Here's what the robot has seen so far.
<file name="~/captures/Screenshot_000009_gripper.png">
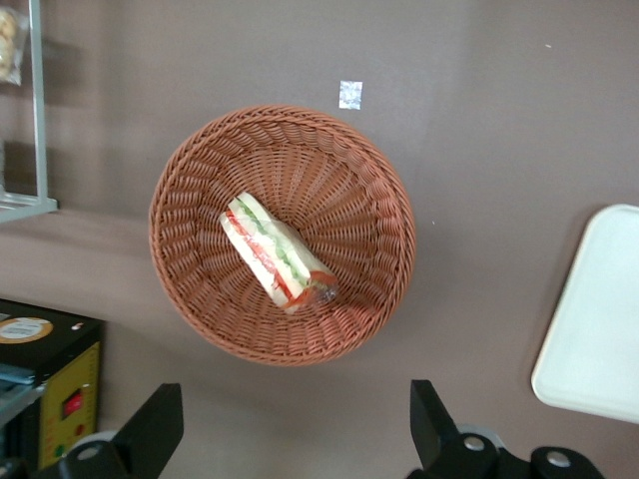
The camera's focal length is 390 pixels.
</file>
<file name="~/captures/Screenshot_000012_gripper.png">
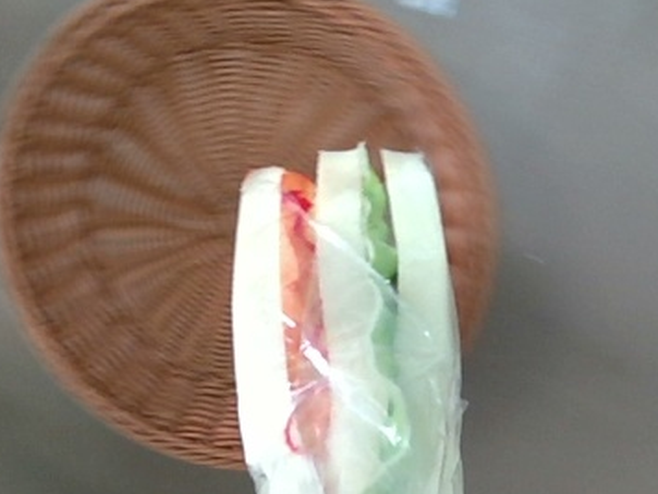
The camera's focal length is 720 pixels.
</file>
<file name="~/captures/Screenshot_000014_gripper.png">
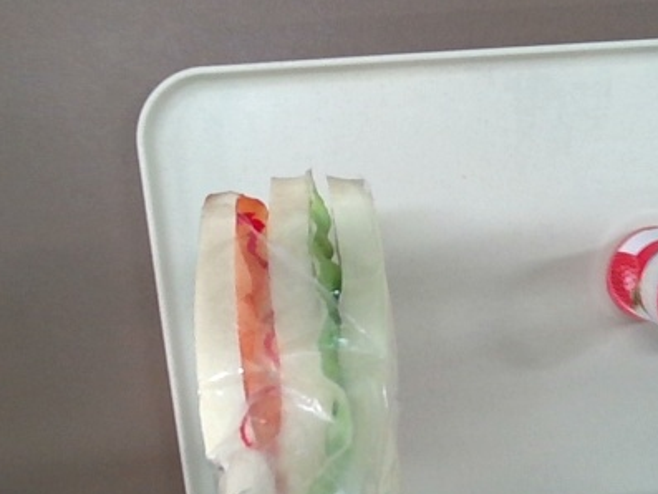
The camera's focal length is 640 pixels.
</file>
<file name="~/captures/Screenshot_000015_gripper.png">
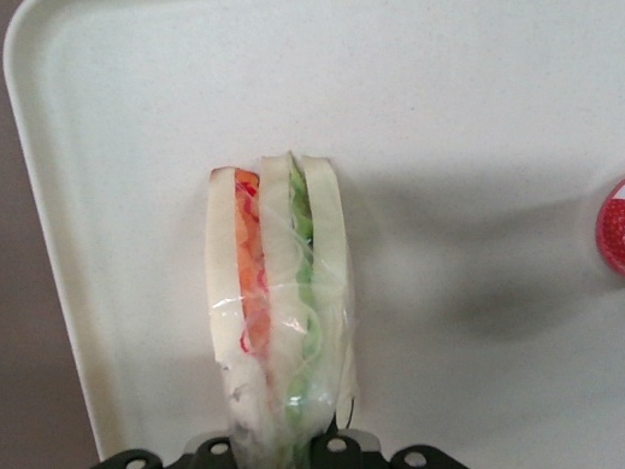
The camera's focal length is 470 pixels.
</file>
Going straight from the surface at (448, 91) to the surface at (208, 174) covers 10.1 centimeters.
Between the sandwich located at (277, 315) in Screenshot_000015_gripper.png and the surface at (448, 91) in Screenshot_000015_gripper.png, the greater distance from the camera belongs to the surface at (448, 91) in Screenshot_000015_gripper.png.
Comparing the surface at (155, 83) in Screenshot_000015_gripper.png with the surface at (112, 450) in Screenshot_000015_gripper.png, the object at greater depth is the surface at (112, 450) in Screenshot_000015_gripper.png.
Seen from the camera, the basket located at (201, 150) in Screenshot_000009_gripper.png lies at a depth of 40.4 centimeters.
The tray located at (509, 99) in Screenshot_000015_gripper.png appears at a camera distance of 18.1 centimeters.
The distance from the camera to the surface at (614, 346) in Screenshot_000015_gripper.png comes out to 20.5 centimeters.
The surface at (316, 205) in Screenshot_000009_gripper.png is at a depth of 45.4 centimeters.
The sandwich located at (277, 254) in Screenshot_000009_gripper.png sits 38.8 centimeters from the camera.
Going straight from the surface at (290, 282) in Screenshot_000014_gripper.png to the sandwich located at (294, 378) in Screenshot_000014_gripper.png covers 2.4 centimeters.
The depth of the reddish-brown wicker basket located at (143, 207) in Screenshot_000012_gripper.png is 47.4 centimeters.
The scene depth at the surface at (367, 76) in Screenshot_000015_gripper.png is 18.2 centimeters.
